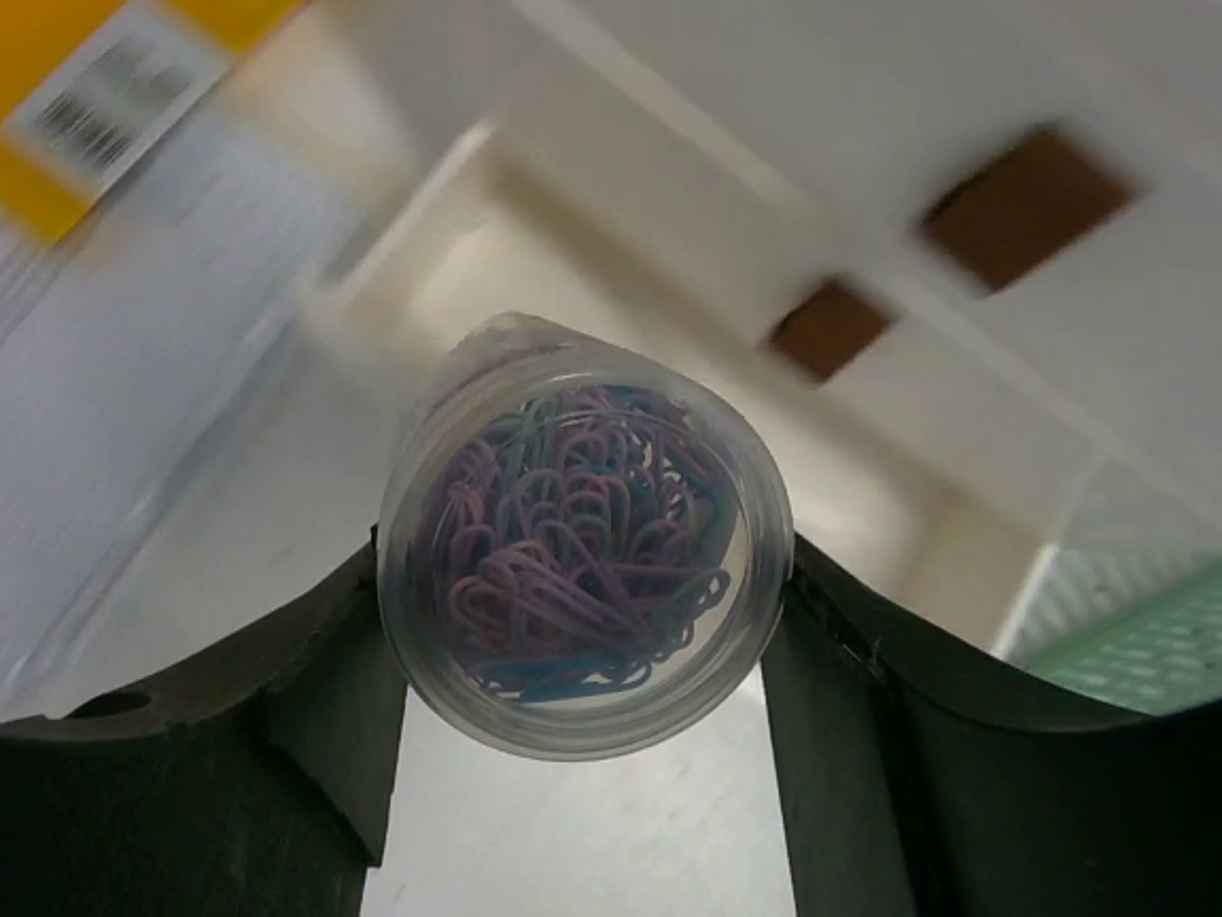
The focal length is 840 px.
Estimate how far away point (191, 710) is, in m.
0.070
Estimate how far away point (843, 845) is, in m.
0.088
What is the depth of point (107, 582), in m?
0.285
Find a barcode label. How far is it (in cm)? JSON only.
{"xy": [147, 66], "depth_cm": 29.4}
